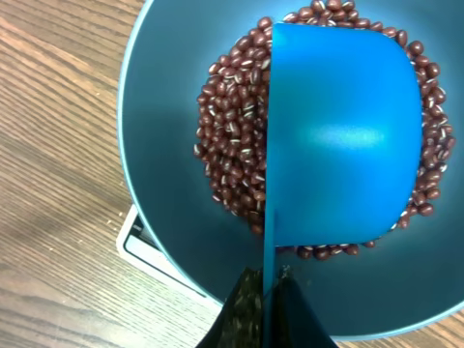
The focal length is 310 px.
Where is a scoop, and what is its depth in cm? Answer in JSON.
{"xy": [346, 119], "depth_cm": 9.7}
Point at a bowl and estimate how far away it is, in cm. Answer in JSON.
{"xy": [380, 293], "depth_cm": 13.8}
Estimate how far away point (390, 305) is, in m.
0.131
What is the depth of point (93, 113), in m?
0.221
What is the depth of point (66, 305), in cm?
23.8
